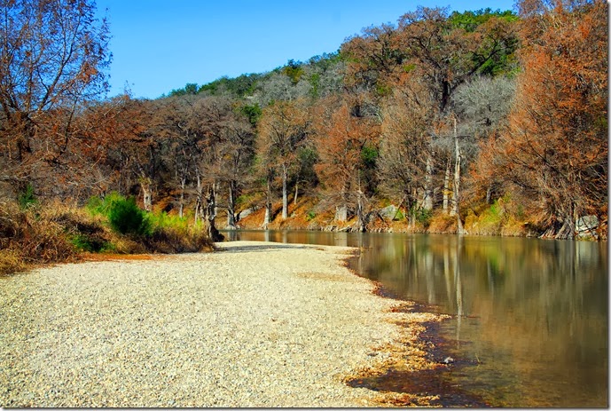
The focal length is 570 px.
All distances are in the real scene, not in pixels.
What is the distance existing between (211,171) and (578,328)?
166 feet

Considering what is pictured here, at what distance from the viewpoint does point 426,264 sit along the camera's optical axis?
82.9 feet

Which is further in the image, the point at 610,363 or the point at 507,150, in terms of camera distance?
the point at 507,150

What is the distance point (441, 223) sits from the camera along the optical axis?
5112cm

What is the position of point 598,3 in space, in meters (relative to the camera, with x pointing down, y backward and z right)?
(-13.00, -36.97, 18.82)

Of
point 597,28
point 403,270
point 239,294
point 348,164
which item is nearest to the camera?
point 239,294

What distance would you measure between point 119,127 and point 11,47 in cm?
707

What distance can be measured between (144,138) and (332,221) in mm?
21623

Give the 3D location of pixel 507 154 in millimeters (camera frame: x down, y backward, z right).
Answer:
(-3556, -39750, 13979)

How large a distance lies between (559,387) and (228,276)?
10060 mm

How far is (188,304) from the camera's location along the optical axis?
40.6 feet

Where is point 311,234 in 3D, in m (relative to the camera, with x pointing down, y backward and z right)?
(2.59, -50.88, 0.55)

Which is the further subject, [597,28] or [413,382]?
[597,28]

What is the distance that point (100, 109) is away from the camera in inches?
931

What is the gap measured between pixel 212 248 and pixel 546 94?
24298 millimetres

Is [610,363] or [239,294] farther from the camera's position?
[239,294]

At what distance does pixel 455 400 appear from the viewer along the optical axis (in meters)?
7.93

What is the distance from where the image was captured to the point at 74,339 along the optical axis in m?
9.15

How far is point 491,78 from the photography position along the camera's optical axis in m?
56.3

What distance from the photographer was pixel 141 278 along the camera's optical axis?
1455 centimetres

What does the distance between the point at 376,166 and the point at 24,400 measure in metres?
53.7

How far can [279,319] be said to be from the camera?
11766 millimetres

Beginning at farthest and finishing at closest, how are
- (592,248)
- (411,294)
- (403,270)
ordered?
1. (592,248)
2. (403,270)
3. (411,294)
